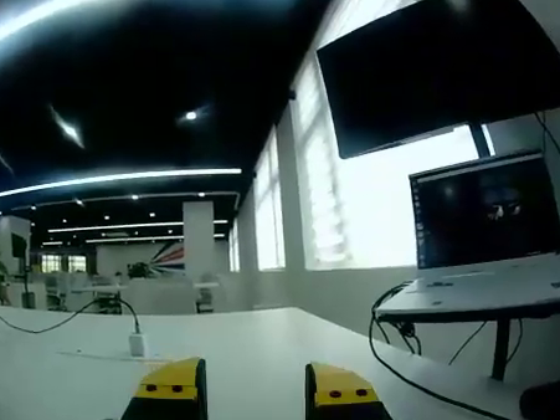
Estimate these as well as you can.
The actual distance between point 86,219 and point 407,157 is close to 5882 millimetres.
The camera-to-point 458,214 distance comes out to 472 millimetres.
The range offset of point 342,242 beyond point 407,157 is 578 millimetres.
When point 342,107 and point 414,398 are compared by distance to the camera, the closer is point 414,398.
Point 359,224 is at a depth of 1448 millimetres.
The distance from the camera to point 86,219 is 4552 millimetres.
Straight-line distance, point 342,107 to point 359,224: 949 millimetres.
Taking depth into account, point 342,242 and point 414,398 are 1433 millimetres apart.
